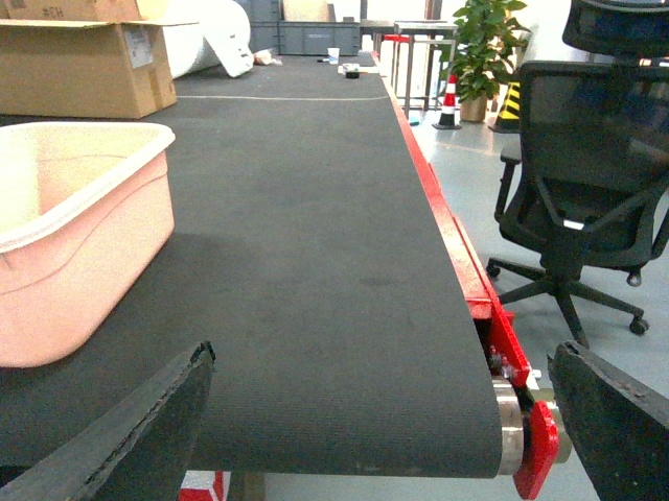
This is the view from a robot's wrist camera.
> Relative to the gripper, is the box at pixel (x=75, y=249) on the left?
yes
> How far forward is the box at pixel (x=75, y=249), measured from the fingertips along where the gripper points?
23.4 centimeters
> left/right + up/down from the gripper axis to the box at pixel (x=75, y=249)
left by 24.3 centimeters and down by 10.4 centimeters
